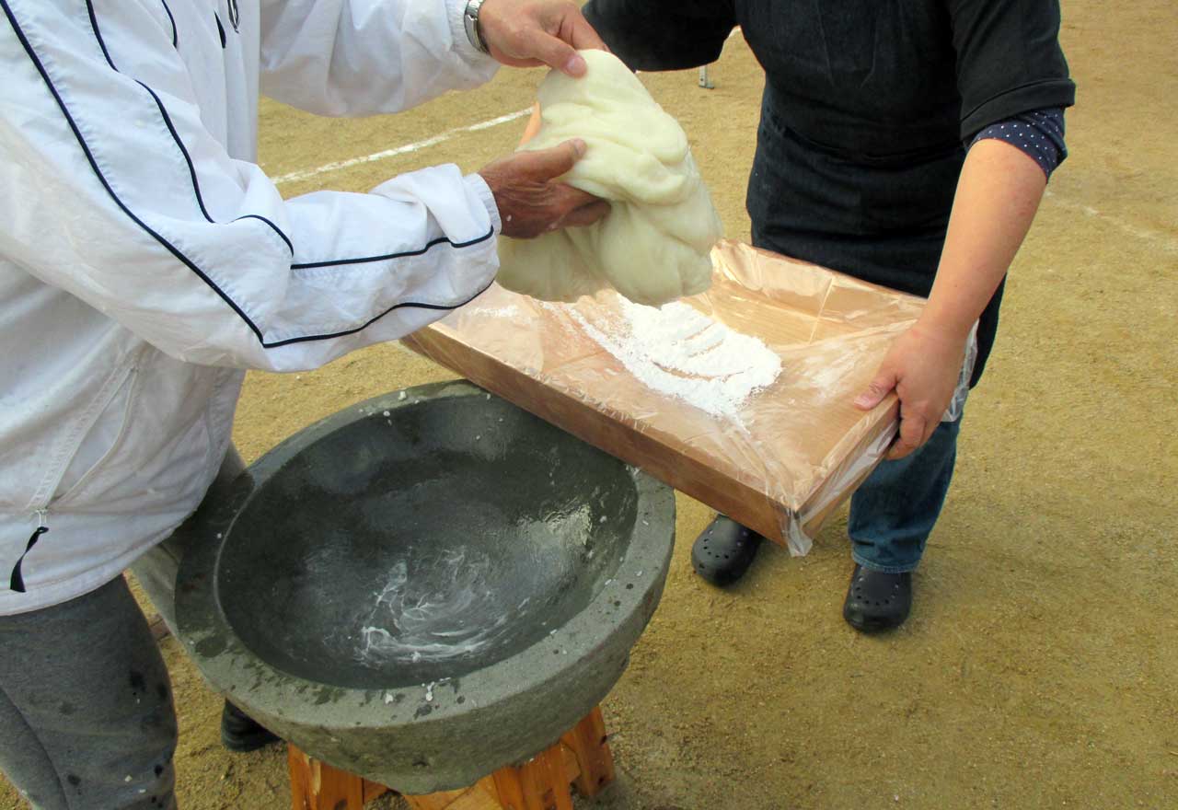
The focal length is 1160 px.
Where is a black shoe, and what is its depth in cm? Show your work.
Location: (724, 551)
Opposite edges: (699, 574), (751, 528)
Size in pixels = √((751 − 699)² + (574 − 528)²) = 69 px
Actual size ≈ 11.0 cm
Depth = focal length × actual size / size in pixels = 1160 × 11.0 / 69 = 184.9 cm
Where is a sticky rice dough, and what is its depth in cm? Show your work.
Location: (633, 188)
Opposite edges: (606, 53), (628, 298)
Size in pixels = √((628 − 606)² + (298 − 53)²) = 246 px
Actual size ≈ 25.9 cm
Depth = focal length × actual size / size in pixels = 1160 × 25.9 / 246 = 122.1 cm
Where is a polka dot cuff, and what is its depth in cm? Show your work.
Location: (1033, 137)
Opposite edges: (987, 127), (1067, 147)
Size in pixels = √((1067 − 987)² + (147 − 127)²) = 82 px
Actual size ≈ 8.5 cm
Depth = focal length × actual size / size in pixels = 1160 × 8.5 / 82 = 120.2 cm
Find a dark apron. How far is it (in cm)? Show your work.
Location: (858, 211)
Opposite edges: (756, 155), (1001, 291)
Size in pixels = √((1001 − 756)² + (291 − 155)²) = 280 px
Actual size ≈ 37.6 cm
Depth = focal length × actual size / size in pixels = 1160 × 37.6 / 280 = 155.8 cm
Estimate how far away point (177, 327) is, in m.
0.95
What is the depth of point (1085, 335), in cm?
236.5
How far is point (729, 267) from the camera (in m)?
1.59
